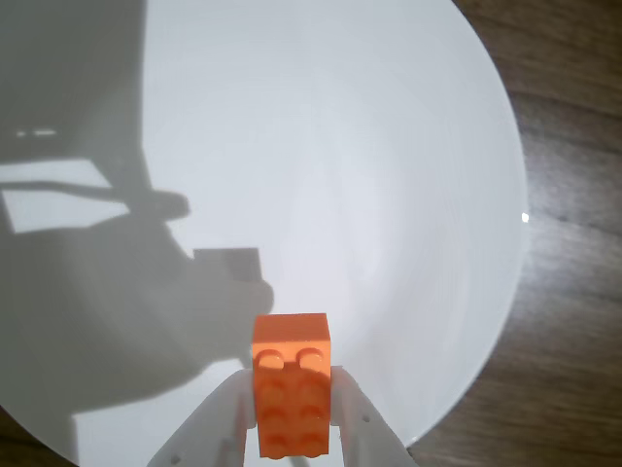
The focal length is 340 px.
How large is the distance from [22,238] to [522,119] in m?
0.172

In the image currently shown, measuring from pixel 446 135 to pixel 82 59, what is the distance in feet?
0.370

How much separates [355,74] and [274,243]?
0.059 metres

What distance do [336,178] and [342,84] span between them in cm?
2.8

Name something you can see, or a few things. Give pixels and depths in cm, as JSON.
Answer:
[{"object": "plate", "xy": [389, 175], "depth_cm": 11.0}, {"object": "lego block", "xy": [290, 394], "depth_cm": 8.4}]

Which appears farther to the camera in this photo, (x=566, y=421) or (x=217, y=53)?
(x=566, y=421)

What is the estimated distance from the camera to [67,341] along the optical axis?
114mm

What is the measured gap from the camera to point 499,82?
9.2 cm

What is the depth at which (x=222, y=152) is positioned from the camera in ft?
0.372

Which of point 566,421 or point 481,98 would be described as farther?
point 566,421

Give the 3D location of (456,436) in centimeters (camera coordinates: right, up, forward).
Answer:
(6.7, -7.0, 13.1)

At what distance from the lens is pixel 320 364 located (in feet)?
0.266

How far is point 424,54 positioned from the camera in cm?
9.5

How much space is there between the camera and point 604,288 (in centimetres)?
12.3

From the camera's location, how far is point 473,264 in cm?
10.8

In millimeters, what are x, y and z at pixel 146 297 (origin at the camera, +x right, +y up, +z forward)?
(-50, -15, 122)

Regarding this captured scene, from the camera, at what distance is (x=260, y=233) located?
0.119 m
